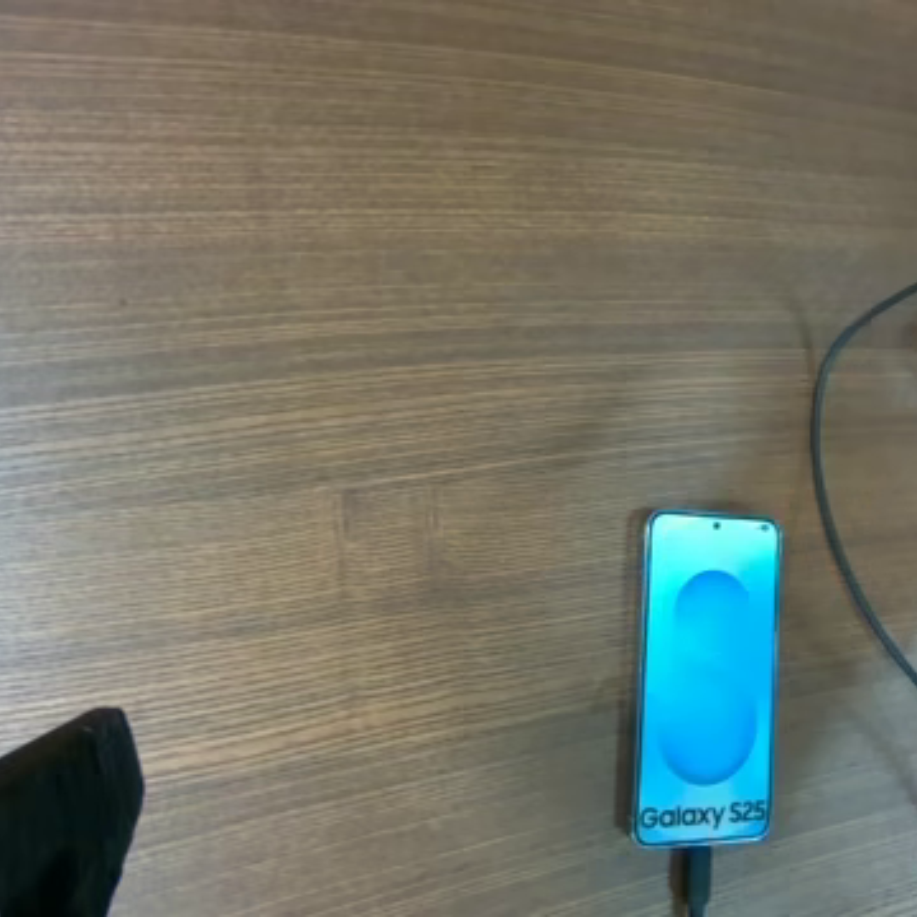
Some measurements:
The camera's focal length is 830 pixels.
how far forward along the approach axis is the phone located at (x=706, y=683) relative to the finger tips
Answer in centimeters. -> The phone located at (x=706, y=683): 21 cm.
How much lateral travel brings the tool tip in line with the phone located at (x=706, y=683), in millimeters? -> I'd say 71 mm to the right.
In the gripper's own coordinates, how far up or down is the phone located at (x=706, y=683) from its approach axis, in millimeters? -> The gripper should go 177 mm down.
